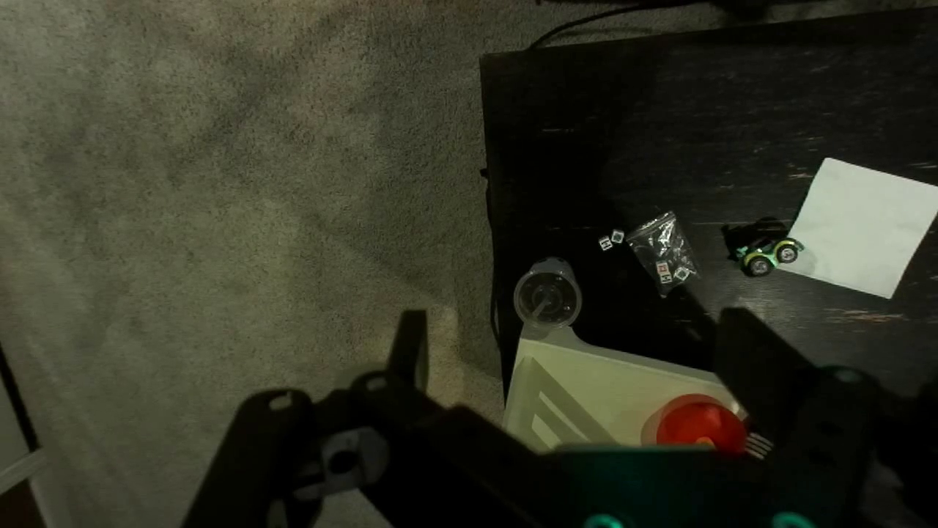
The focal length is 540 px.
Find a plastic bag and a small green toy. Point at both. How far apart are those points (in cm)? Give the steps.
Plastic bag: pixel (659, 244), depth ~ 81.3 cm
Small green toy: pixel (760, 255), depth ~ 74.0 cm
Offset in the image plane ~ 11.4 cm
Depth offset = 81.3 - 74.0 = 7.3 cm
Total distance = sqrt(offset in the image plane**2 + depth offset**2) = sqrt(11.4**2 + 7.3**2) = 13.5 cm
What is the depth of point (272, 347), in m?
1.567
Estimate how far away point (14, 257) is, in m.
1.667
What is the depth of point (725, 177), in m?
0.779
